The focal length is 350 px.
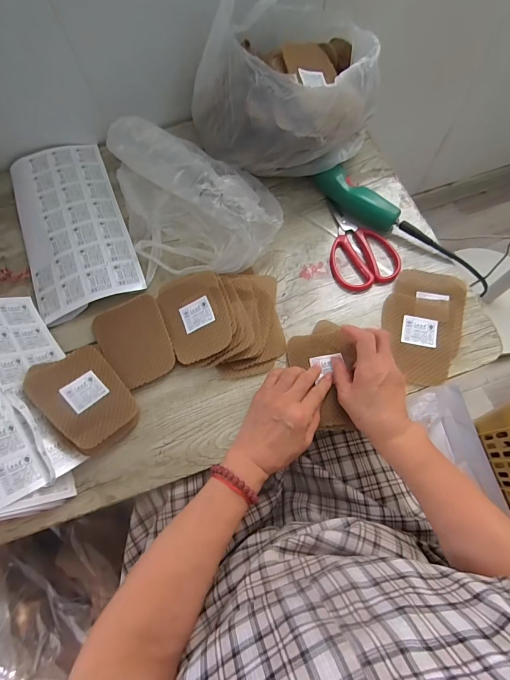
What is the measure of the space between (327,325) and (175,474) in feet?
0.92

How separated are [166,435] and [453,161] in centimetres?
122.7

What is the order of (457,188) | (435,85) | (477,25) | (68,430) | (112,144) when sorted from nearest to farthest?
(68,430) → (112,144) → (477,25) → (435,85) → (457,188)

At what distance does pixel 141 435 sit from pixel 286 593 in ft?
0.87

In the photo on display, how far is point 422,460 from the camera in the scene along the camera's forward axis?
1.288 ft

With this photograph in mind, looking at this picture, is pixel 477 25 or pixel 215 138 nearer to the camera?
pixel 215 138

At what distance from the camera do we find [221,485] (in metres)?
0.39

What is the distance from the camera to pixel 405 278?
1.704 ft

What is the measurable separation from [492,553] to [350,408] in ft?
0.62

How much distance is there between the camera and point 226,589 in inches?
14.62

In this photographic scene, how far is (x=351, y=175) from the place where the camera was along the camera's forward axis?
611 mm

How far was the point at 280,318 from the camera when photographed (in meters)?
0.52

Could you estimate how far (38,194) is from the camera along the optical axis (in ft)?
1.99

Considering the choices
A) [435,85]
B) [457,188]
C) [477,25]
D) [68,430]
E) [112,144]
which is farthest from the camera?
[457,188]

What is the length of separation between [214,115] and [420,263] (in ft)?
1.27

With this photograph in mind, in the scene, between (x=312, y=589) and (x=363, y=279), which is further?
(x=363, y=279)

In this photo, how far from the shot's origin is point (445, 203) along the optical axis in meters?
1.25

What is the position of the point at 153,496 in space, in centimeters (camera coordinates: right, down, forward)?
(-13.4, 20.6, 46.5)

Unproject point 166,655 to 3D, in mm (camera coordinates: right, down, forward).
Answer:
(-75, 269, 301)

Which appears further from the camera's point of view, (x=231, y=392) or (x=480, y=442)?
(x=480, y=442)

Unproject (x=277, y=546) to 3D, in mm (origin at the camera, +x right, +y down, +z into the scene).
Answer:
(24, 217, 370)

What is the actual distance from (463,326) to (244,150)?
42.0 centimetres

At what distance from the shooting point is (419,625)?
22.7cm
